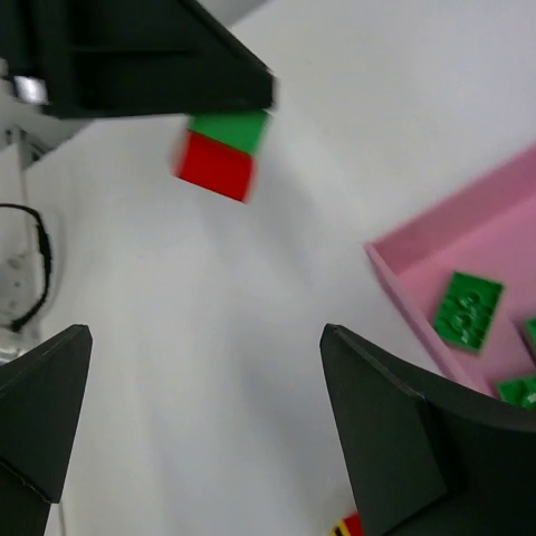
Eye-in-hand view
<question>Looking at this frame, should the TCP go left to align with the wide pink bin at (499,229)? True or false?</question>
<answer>False</answer>
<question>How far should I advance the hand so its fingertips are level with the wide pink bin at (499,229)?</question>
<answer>6in</answer>
